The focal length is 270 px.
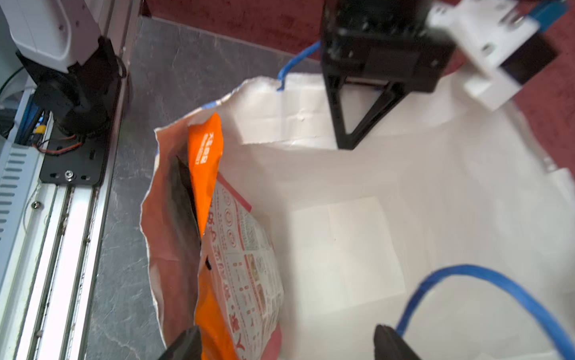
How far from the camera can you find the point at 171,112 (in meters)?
0.483

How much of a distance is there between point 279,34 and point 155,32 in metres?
0.285

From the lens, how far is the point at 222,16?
2.061 feet

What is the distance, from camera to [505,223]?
0.230 m

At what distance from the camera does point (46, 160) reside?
1.220 ft

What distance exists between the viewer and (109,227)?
375 mm

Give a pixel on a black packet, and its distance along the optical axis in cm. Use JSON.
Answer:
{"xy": [180, 201], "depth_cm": 20.0}

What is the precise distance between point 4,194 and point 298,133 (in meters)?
0.401

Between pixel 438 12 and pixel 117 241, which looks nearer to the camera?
pixel 438 12

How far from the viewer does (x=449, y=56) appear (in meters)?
0.156

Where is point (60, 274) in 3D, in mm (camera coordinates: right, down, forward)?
(-289, 113, 333)

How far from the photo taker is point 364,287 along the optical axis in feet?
1.388

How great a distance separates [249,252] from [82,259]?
0.249 m

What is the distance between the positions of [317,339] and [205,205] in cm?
32.6

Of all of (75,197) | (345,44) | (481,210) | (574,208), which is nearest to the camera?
(345,44)

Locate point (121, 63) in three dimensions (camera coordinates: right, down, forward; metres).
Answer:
(-0.291, -0.188, 0.472)

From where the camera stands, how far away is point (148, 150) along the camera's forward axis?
43.9cm

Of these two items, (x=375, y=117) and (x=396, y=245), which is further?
(x=396, y=245)
